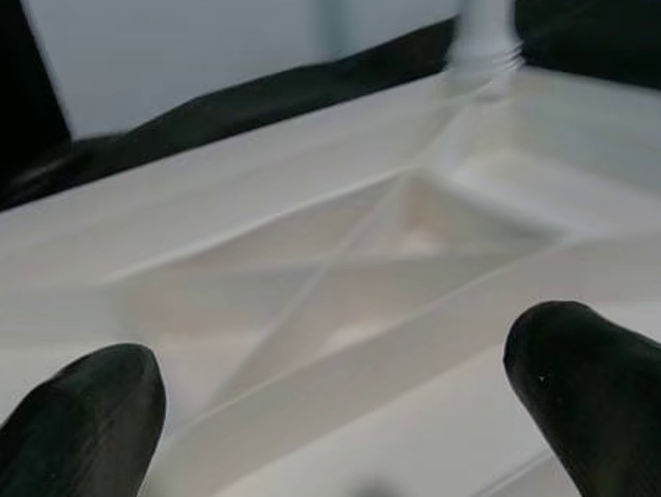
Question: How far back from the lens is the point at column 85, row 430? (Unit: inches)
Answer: 2.7 in

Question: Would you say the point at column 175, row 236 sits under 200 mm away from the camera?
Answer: no

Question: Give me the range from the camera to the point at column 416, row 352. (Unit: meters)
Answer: 0.209 m

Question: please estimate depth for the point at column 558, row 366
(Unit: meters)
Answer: 0.091 m

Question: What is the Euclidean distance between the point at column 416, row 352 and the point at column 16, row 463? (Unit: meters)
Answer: 0.163 m

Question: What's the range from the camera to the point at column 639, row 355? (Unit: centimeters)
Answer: 8.0 cm

